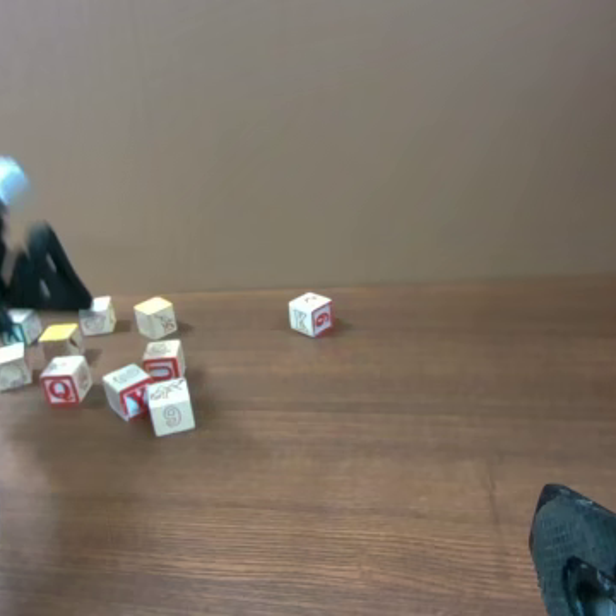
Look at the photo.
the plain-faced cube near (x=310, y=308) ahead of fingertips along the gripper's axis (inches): 16
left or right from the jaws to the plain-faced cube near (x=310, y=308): right
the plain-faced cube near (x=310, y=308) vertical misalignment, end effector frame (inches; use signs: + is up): -6
